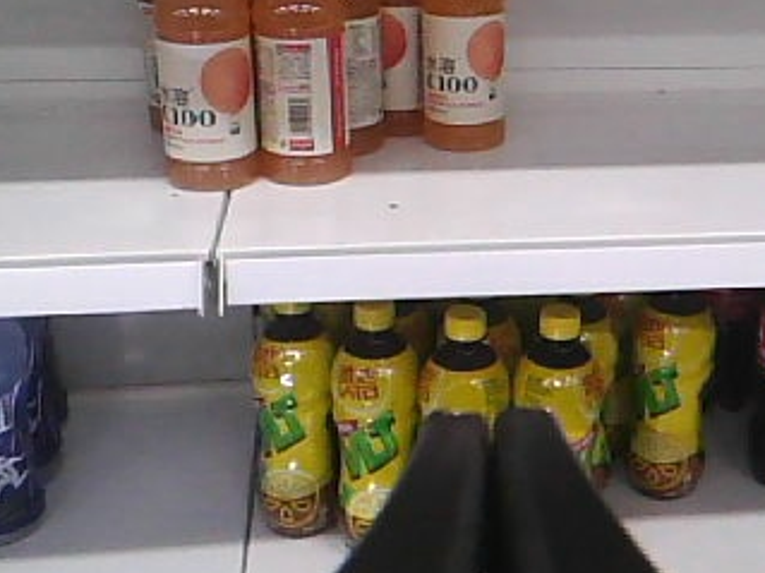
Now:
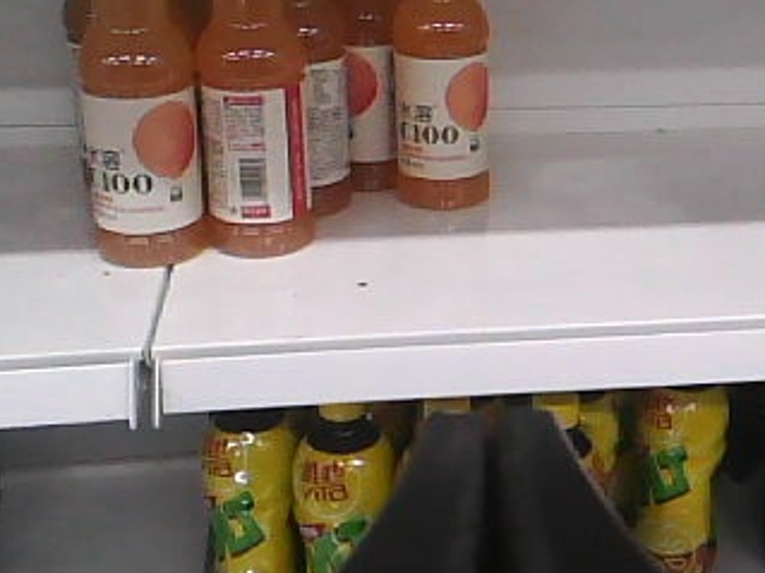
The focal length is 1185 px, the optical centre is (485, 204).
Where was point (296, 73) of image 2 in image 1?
[337, 25]
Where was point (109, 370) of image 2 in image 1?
[180, 267]
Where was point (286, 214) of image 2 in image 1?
[327, 148]
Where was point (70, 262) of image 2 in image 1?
[143, 187]
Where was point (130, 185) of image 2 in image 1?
[196, 119]
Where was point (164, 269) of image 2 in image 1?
[223, 193]
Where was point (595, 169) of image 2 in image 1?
[600, 120]
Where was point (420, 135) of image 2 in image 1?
[444, 84]
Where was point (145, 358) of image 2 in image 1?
[210, 258]
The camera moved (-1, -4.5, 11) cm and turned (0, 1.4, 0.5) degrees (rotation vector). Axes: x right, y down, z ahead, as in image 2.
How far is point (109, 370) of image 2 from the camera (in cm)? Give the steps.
Same point in image 1: (180, 267)
Lens distortion: small
With the camera's turn undone = (180, 267) rotated by (0, -1.4, -0.5) degrees = (149, 270)
Parallax in y = 270 - 370 = -100 px
Pixels from centre = 270 - 204 = 66 px
Depth = (focal length * move down - pixels from centre * move ahead) / parallax = (1185 * (-4.5) - 66 * 11) / (-100) = (-5332.5 - 726) / (-100) = -6058.5 / (-100) = 60.6 cm
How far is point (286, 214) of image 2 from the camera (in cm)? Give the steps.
Same point in image 1: (327, 148)
Lens distortion: small
With the camera's turn undone = (327, 148) rotated by (0, -1.4, -0.5) degrees = (297, 149)
Parallax in y = 149 - 214 = -65 px
Pixels from centre = 149 - 204 = -55 px
Depth = (focal length * move down - pixels from centre * move ahead) / parallax = (1185 * (-4.5) - (-55) * 11) / (-65) = (-5332.5 - (-605)) / (-65) = -4727.5 / (-65) = 72.7 cm
